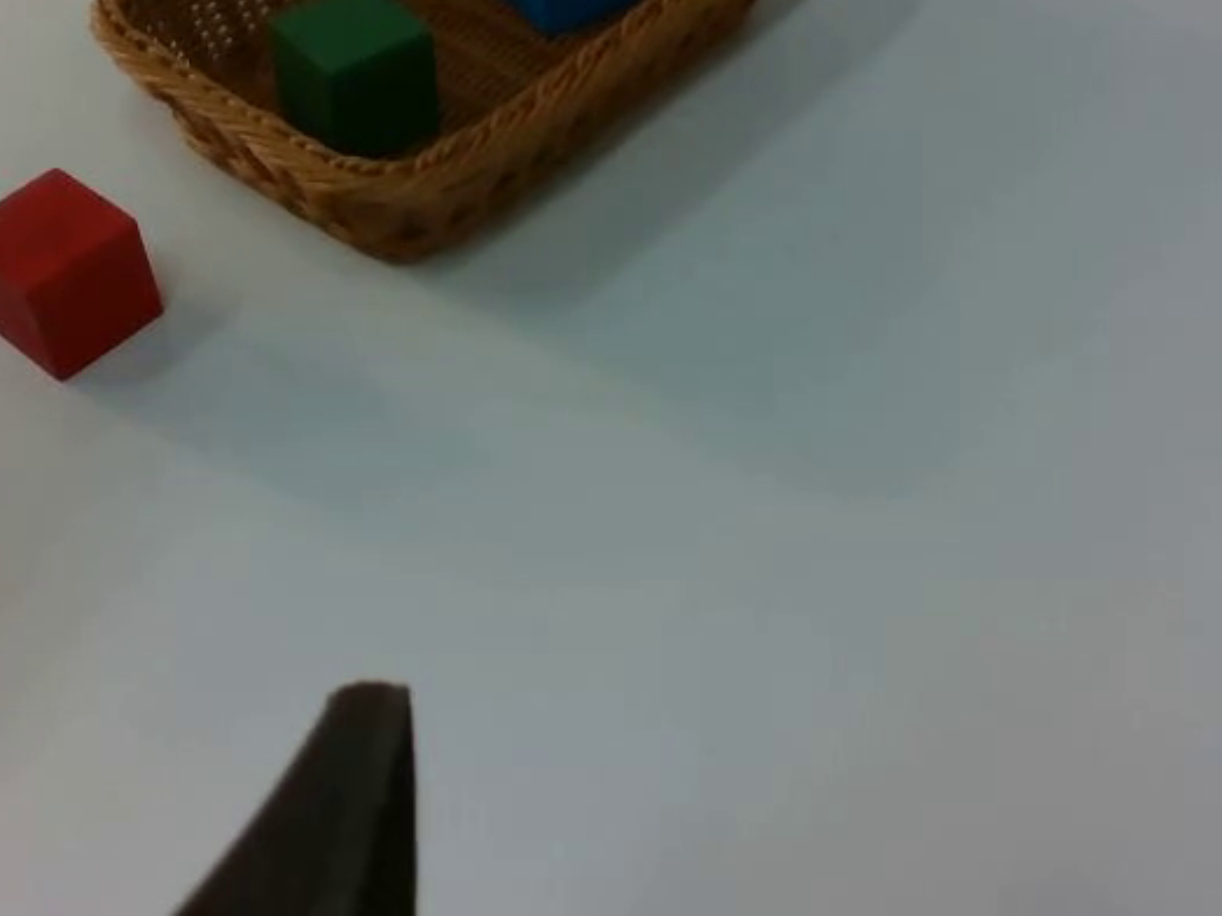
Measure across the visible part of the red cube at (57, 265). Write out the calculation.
Physical size: about 6.7 cm
Edge pixels: (12, 191), (108, 349)
Size in the image = sqrt((108 - 12)^2 + (349 - 191)^2) = 185 px
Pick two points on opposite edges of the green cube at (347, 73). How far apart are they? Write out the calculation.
Physical size: about 6.9 cm
Edge pixels: (275, 87), (436, 58)
Size in the image = sqrt((436 - 275)^2 + (87 - 58)^2) = 164 px
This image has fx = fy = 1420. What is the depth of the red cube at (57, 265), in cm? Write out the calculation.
Depth = focal length * physical size / size in the image = 1420 * 6.7 / 185 = 51.4 cm
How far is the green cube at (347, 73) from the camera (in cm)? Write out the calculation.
Depth = focal length * physical size / size in the image = 1420 * 6.9 / 164 = 59.7 cm
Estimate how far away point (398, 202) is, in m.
0.503
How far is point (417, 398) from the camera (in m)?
0.520
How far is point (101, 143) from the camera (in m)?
0.628
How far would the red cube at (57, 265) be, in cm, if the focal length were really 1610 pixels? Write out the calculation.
Depth = focal length * physical size / size in the image = 1610 * 6.7 / 185 = 58.3 cm
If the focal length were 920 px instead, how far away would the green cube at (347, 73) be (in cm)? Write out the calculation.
Depth = focal length * physical size / size in the image = 920 * 6.9 / 164 = 38.7 cm
